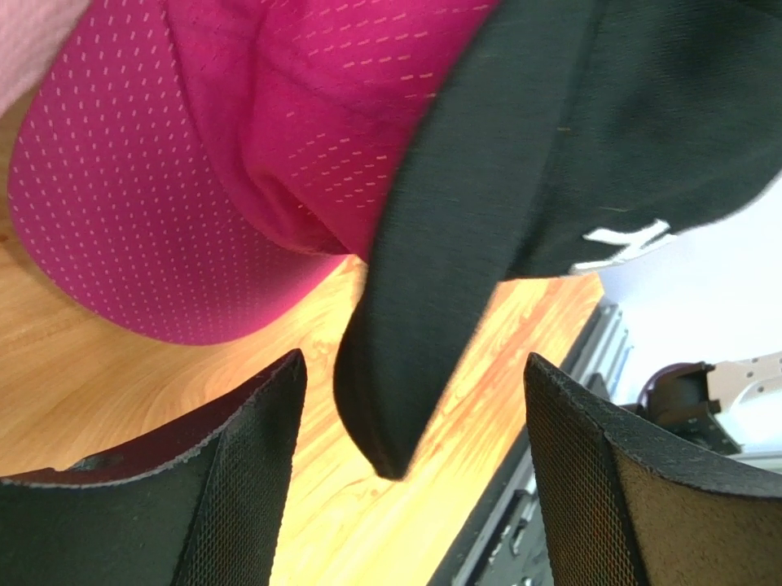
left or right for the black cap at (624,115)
right

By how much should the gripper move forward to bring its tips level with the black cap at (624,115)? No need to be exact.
about 0.03 meters

